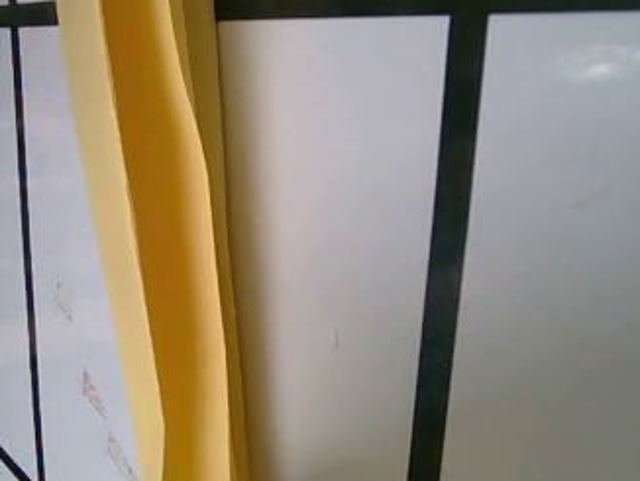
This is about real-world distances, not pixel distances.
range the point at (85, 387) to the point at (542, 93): 10.2 cm
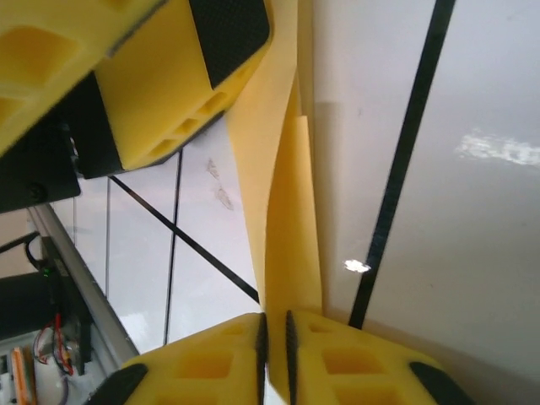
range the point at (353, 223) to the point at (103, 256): 22.8 cm
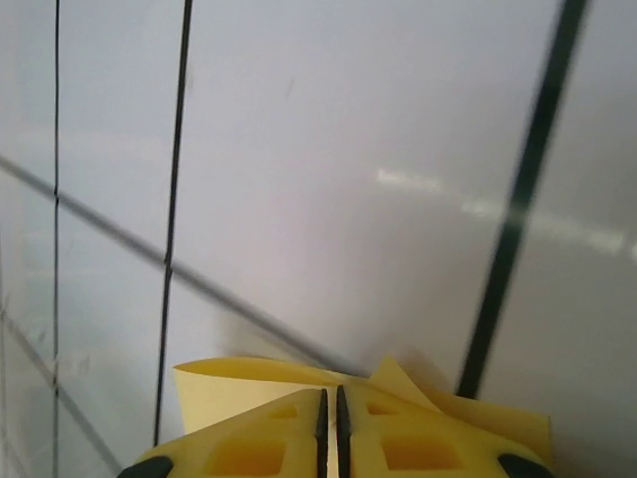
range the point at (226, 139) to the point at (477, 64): 6.7 cm
